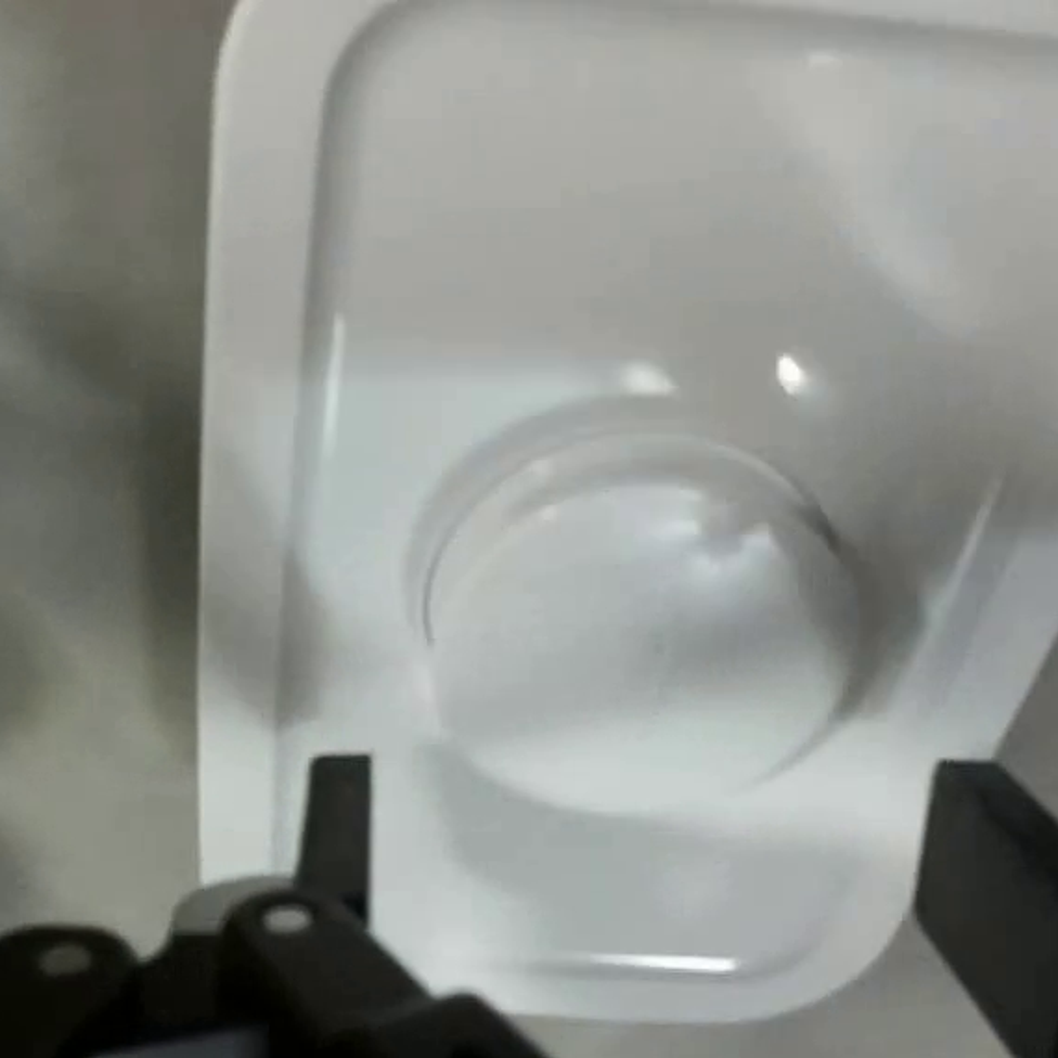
Quick check: width of the round button at pixel 639,609? I need it in centimeters.
Somewhere near 6.4 cm.
